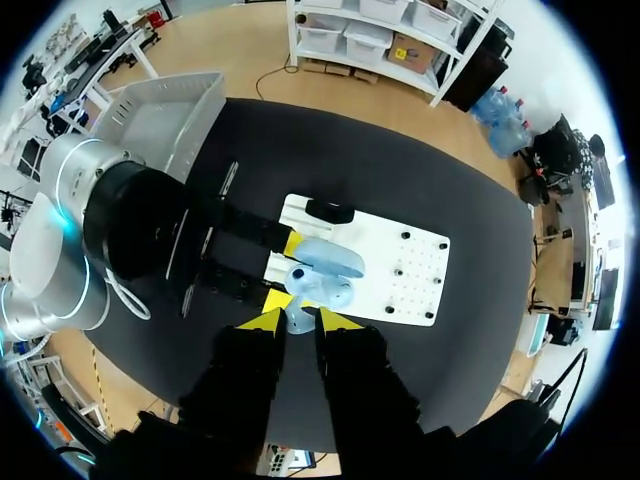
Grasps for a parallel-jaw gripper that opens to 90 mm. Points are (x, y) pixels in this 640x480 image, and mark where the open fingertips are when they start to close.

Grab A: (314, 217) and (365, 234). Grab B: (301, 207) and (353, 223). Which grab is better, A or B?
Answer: B

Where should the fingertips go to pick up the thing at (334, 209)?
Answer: [[324, 230], [331, 200]]

